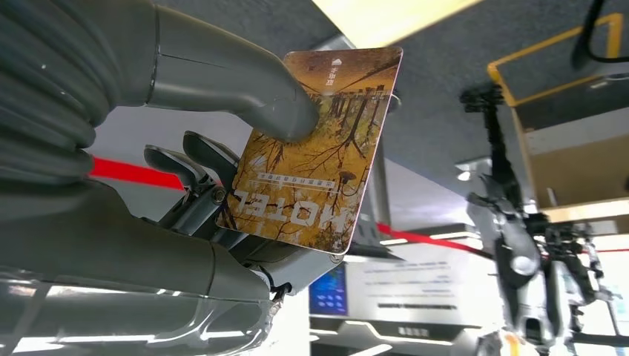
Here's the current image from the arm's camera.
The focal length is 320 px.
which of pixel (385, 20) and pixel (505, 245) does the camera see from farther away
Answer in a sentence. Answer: Pixel (505, 245), it's more distant.
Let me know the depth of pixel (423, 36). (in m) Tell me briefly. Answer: 1.65 m from the camera.
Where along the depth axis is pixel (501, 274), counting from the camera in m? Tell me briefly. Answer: 1.60 m.
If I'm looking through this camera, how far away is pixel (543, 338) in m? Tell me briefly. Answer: Approximately 1.39 m.
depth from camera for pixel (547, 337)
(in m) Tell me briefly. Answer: Depth: 1.39 m.
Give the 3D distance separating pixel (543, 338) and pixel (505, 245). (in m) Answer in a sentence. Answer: It comes to 0.43 m.
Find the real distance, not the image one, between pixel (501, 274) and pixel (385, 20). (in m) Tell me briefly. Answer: roughly 1.57 m
